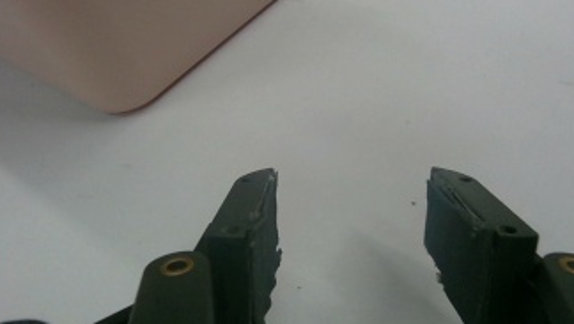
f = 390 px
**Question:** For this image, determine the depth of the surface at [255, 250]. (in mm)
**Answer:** Around 73 mm.

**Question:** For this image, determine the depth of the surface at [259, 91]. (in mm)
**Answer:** Around 187 mm.

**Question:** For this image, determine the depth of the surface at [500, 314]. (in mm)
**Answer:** Around 69 mm.

